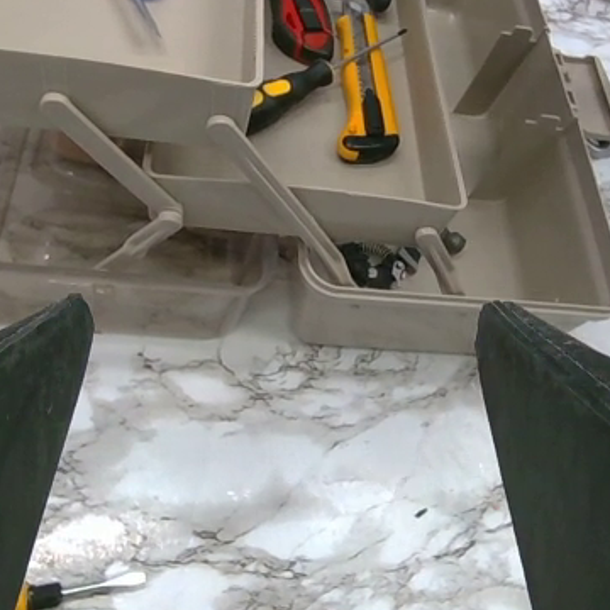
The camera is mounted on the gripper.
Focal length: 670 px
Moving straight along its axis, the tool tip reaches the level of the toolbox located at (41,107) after five inches.
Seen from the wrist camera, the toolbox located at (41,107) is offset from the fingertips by four inches to the left.
